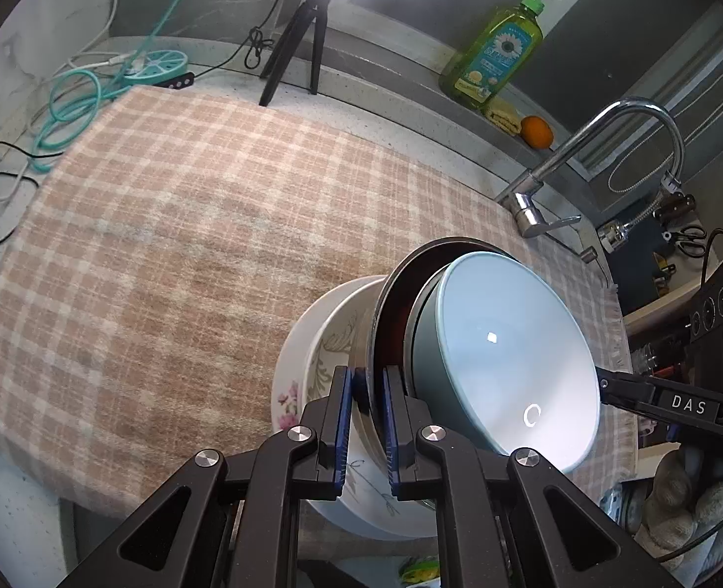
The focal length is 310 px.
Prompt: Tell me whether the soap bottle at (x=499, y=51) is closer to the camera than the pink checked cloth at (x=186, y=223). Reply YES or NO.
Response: NO

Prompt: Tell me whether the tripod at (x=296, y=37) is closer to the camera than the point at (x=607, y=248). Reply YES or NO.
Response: YES

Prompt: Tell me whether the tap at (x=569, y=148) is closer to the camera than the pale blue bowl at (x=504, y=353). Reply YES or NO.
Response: NO

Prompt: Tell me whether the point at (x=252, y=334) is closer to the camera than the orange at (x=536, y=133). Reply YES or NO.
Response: YES

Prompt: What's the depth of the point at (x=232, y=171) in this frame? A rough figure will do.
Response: 25 cm

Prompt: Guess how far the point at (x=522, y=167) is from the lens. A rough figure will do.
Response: 51 cm

